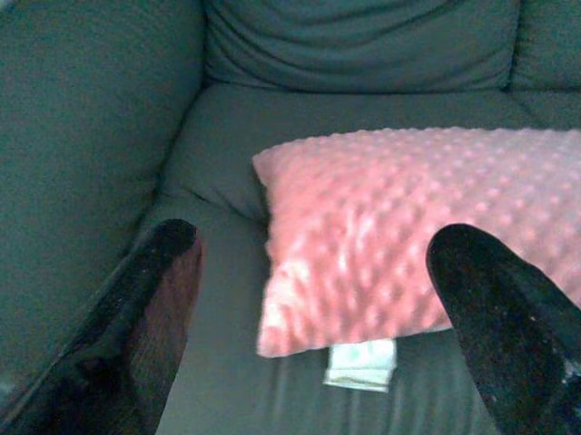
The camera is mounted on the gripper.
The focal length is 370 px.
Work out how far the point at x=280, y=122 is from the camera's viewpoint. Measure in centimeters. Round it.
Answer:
52 cm.
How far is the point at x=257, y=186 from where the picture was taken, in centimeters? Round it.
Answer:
43 cm.
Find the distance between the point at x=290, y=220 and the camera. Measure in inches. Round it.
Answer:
12 in.
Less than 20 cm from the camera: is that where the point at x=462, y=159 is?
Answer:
No.
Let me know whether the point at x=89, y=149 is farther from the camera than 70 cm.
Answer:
No.
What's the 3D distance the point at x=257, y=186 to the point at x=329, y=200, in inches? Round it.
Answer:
6 in.
